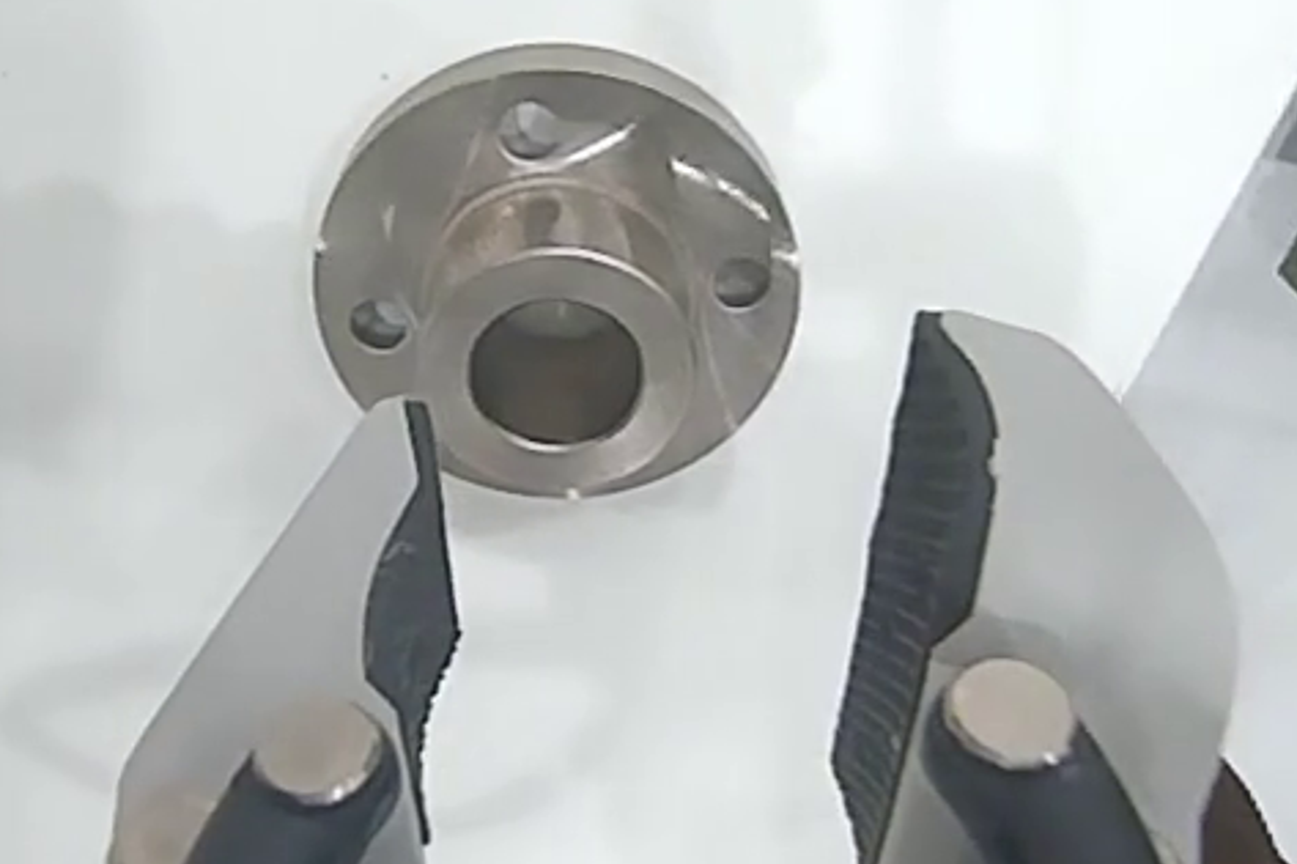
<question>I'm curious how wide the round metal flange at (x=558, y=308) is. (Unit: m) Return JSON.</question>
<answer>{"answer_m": 0.055}</answer>
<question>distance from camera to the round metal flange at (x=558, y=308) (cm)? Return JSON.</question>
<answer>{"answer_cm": 14.5}</answer>
